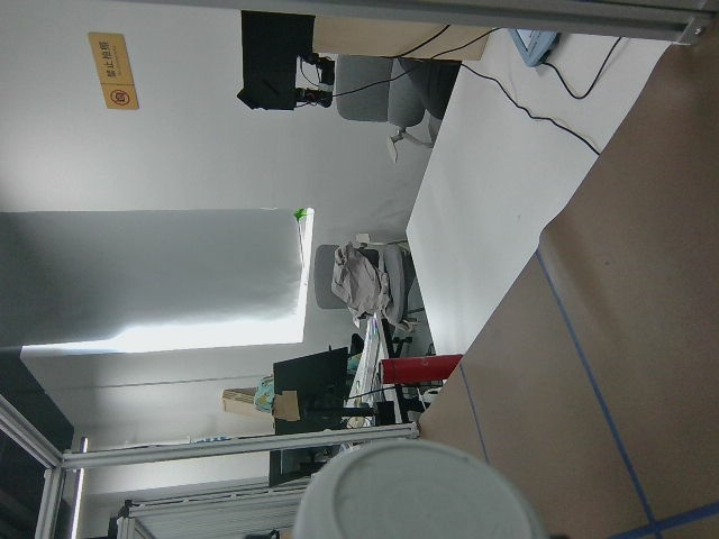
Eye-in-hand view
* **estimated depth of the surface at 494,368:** 38 in
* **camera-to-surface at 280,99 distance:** 48 in
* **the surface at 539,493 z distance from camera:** 33 in
